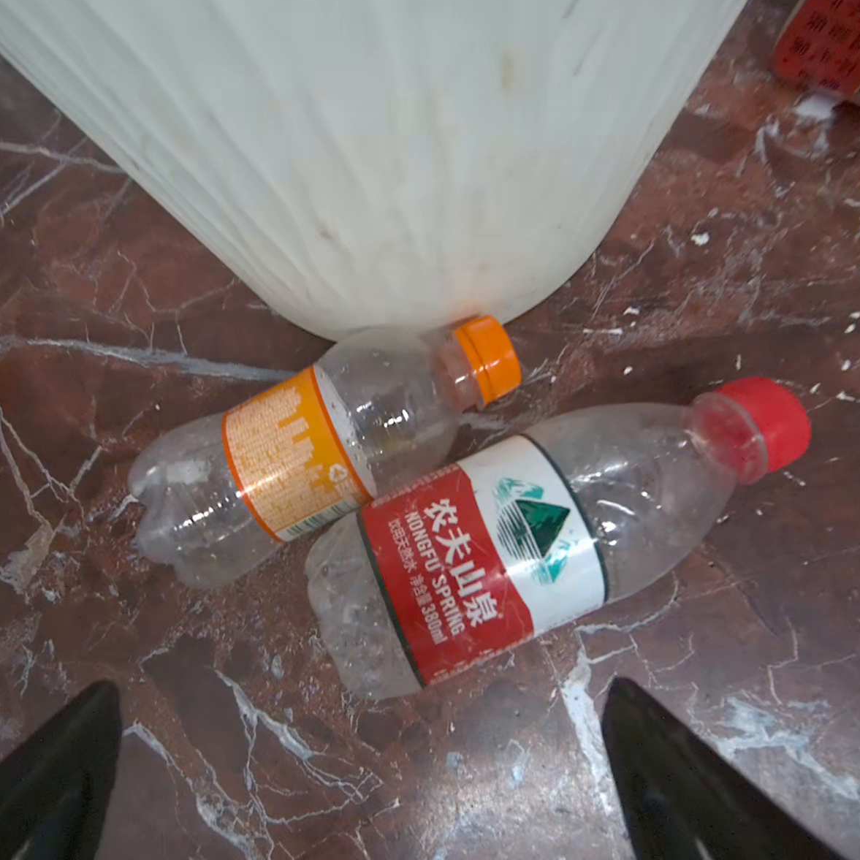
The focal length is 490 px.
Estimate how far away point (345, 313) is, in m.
0.199
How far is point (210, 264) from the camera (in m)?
0.270
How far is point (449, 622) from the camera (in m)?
0.151
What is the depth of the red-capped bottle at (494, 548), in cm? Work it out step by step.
Physical size ≈ 17.5 cm
Edges: (320, 628), (803, 409)
Apparent size = sqrt((803 - 320)^2 + (628 - 409)^2) = 530 px
Distance from the camera = focal length * physical size / apparent size = 490 * 17.5 / 530 = 16.2 cm
